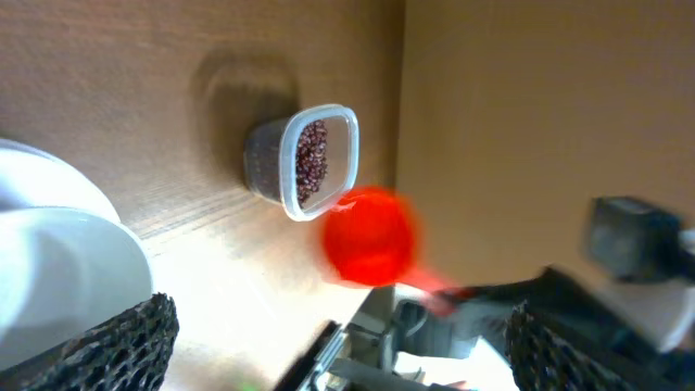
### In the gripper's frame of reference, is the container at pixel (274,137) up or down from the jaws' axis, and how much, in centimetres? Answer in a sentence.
In the tool frame, the vertical correction needed to align with the container at pixel (274,137) is 3.2 centimetres down.

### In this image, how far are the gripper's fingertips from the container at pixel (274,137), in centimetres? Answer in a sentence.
The distance separating the container at pixel (274,137) from the fingertips is 28.8 centimetres.

